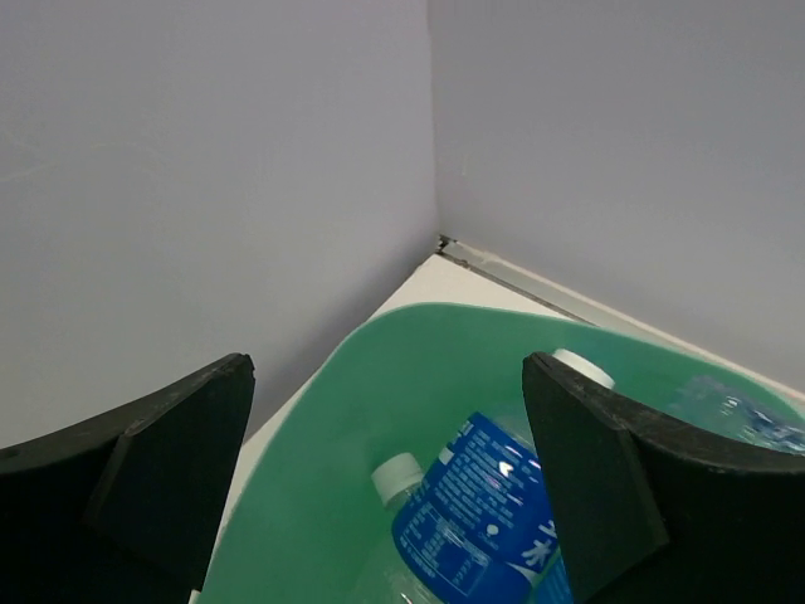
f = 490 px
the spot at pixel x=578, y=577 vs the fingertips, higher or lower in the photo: lower
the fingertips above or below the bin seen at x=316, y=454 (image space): above
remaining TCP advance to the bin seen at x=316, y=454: 1.3 cm
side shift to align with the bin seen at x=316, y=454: 3.7 cm to the left
